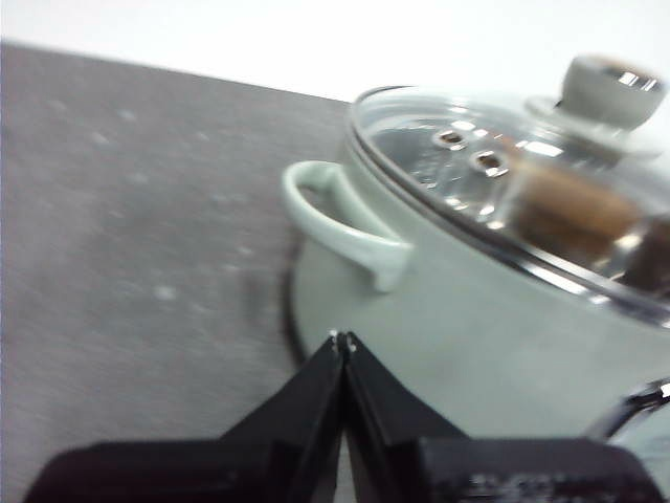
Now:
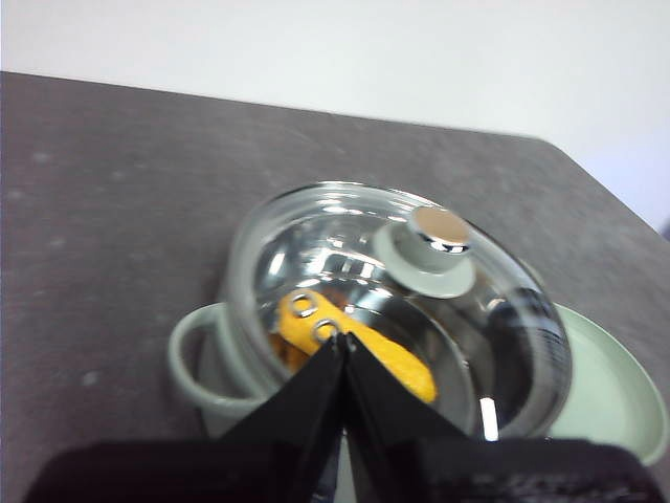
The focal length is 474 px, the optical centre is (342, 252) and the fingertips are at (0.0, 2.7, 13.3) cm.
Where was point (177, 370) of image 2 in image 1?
[297, 202]
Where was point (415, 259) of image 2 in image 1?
[593, 108]
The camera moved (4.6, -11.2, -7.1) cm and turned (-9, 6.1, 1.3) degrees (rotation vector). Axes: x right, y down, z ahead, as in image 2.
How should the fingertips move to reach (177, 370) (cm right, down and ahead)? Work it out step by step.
Match in image 1: (297, 202)
Lens distortion: small
Without the rotation = (297, 202) rotated by (9, -6.1, -1.3) degrees = (241, 125)
Shift in y = 125 − 370 = -245 px
Pixels from centre = 125 − 252 = -127 px
Depth = (focal length × move down − pixels from centre × move ahead) ÷ shift = (474 × (-11.2) − (-127) × (-7.1)) ÷ (-245) = (-5308.8 − 901.7) ÷ (-245) = -6210.5 ÷ (-245) = 25.3 cm
Right of the camera = (x − centre x) × depth ÷ focal length = (177 − 342) × 25.3 ÷ 474 = -8.8 cm
Down from the camera = (y − centre y) × depth ÷ focal length = (370 − 252) × 25.3 ÷ 474 = 6.3 cm
Offset = (right, down, depth) − fingertips = (-8.8, 6.3, 25.3) − (0.0, 2.7, 13.3) = (-8.8, 3.6, 12.0) cm
Between the fingers? no
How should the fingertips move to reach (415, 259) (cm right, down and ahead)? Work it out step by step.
Match in image 1: (593, 108)
Lens distortion: small
Without the rotation = (593, 108) rotated by (9, -6.1, -1.3) degrees = (541, 26)
Shift in y = 26 − 259 = -233 px
Pixels from centre = 26 − 252 = -226 px
Depth = (focal length × move down − pixels from centre × move ahead) ÷ shift = (474 × (-11.2) − (-226) × (-7.1)) ÷ (-233) = (-5308.8 − 1604.6) ÷ (-233) = -6913.4 ÷ (-233) = 29.7 cm
Right of the camera = (x − centre x) × depth ÷ focal length = (415 − 342) × 29.7 ÷ 474 = 4.6 cm
Down from the camera = (y − centre y) × depth ÷ focal length = (259 − 252) × 29.7 ÷ 474 = 0.4 cm
Offset = (right, down, depth) − fingertips = (4.6, 0.4, 29.7) − (0.0, 2.7, 13.3) = (4.6, -2.3, 16.4) cm
Between the fingers? no
